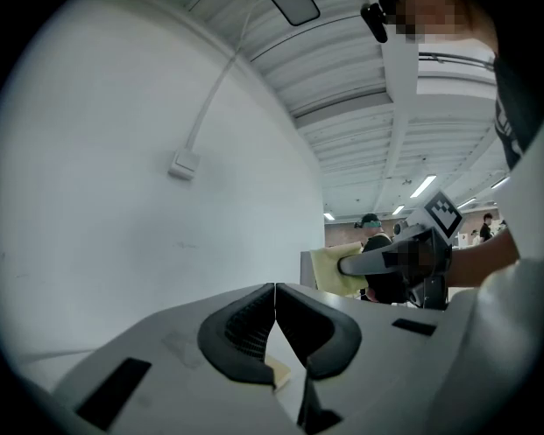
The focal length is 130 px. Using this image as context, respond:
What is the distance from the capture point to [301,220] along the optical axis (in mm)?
1211

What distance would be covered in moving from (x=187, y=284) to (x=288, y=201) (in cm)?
84.6

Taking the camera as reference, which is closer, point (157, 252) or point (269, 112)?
point (157, 252)

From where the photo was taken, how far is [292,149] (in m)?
1.207

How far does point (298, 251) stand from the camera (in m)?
1.084

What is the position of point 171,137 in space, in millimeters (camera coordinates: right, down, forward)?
(-346, -276, 350)

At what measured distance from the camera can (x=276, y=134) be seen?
3.185 feet

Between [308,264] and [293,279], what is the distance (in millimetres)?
185

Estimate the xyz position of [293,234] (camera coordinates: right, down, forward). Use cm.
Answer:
(17.6, 13.4, 104.8)

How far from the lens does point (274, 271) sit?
30.55 inches

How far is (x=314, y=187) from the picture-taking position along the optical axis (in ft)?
5.535

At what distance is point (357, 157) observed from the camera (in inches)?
75.79

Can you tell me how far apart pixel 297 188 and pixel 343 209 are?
12.753 ft

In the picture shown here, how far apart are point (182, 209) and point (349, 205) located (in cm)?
451.2

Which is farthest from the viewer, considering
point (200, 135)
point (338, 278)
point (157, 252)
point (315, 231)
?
point (315, 231)

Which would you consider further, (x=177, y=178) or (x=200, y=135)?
(x=200, y=135)

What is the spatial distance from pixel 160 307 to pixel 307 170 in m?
1.680

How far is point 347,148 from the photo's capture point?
5.874 ft

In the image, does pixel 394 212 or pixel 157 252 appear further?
pixel 394 212

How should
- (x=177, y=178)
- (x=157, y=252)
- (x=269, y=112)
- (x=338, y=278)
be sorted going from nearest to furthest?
(x=338, y=278) → (x=157, y=252) → (x=177, y=178) → (x=269, y=112)

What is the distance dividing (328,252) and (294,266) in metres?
0.903

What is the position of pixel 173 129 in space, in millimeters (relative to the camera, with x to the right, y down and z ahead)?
(-347, -316, 354)

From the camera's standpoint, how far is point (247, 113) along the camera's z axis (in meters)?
0.692
